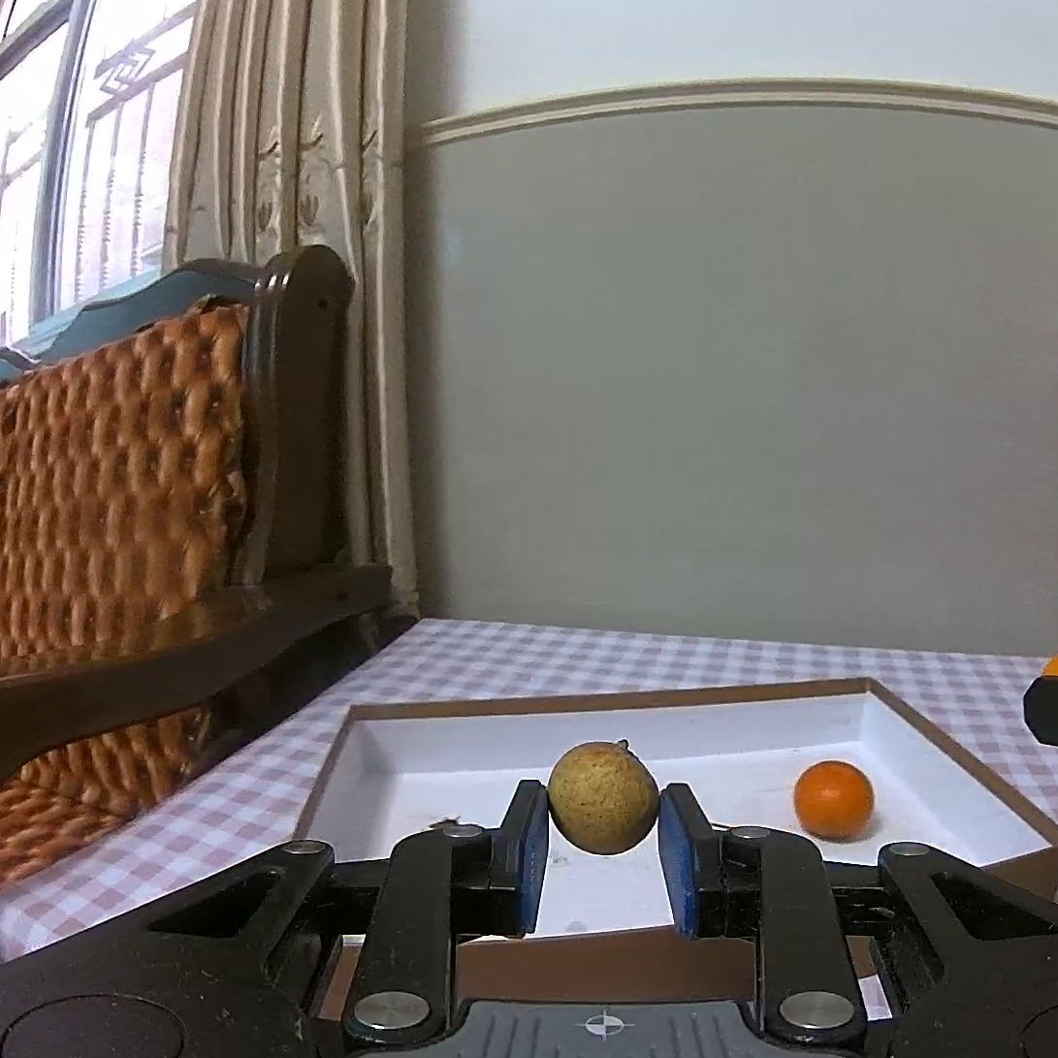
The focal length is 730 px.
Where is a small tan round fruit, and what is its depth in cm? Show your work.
Position in the image: (602, 794)
Edges: (567, 752), (636, 843)
Size in the image = √((636 - 567)² + (843 - 752)²) = 114 px
Physical size ≈ 2.4 cm
Distance from the camera = focal length · physical size / size in the image = 730 · 2.4 / 114 = 15.4 cm
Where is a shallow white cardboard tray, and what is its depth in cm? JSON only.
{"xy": [402, 768], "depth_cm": 42.3}
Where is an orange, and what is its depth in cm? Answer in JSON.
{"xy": [834, 794], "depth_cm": 34.5}
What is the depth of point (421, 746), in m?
0.421
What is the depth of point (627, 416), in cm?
69.7
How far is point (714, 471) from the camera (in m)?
0.690
